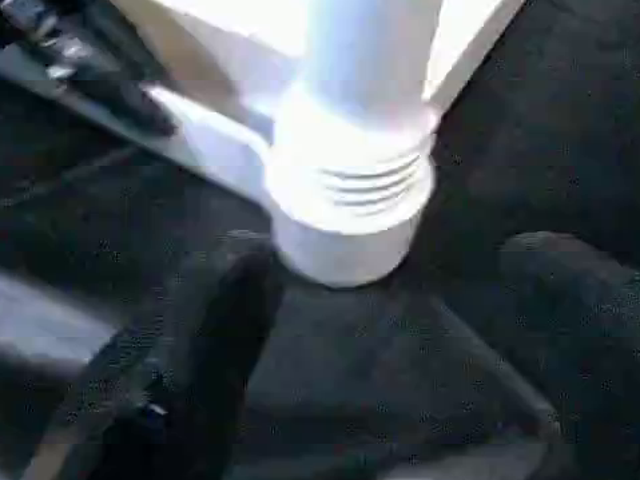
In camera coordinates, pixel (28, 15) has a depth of 0.18 metres.
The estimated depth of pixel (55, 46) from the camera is 0.19 metres.
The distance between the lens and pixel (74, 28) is 0.19 metres.
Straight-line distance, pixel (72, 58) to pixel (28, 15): 0.02 metres.
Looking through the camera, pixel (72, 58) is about 0.19 metres away.
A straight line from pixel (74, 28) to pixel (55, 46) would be 0.01 metres long.
